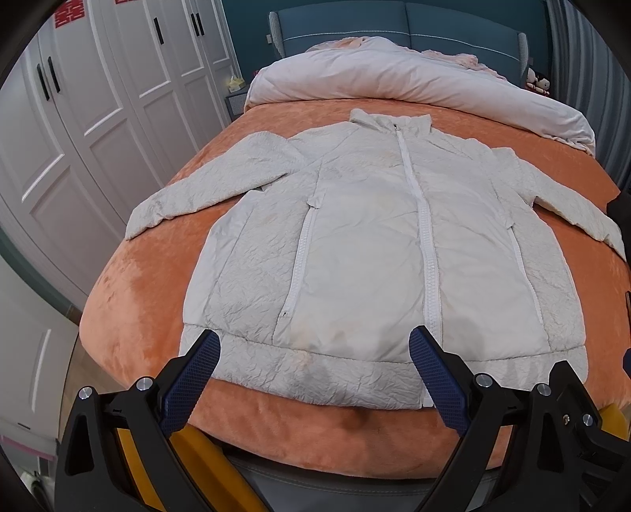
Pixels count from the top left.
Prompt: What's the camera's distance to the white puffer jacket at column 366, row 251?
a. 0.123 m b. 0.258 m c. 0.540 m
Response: b.

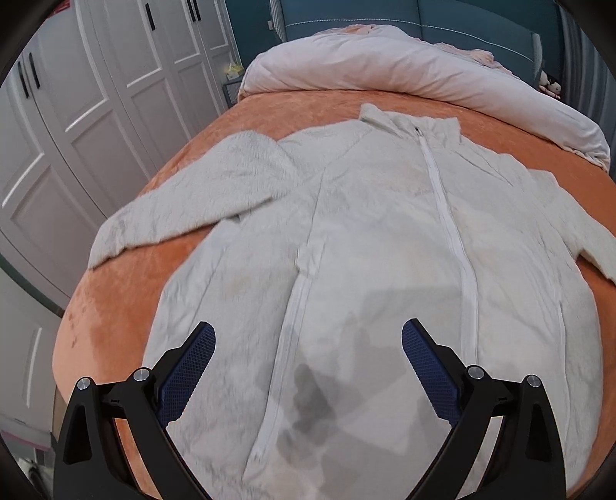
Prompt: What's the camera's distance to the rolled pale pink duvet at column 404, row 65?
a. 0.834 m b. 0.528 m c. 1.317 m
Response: b.

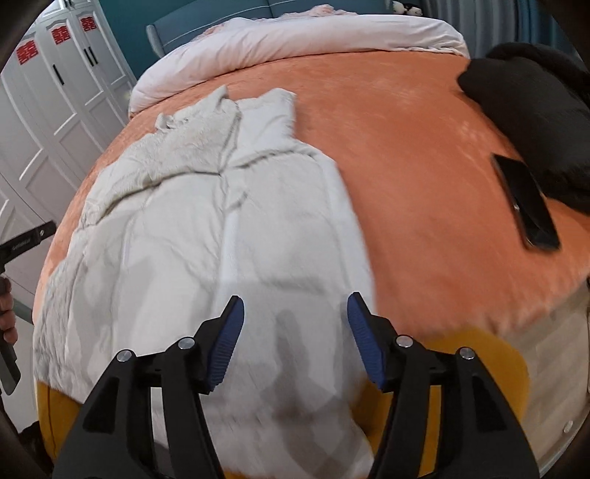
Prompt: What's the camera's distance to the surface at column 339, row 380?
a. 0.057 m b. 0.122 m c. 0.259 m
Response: b.

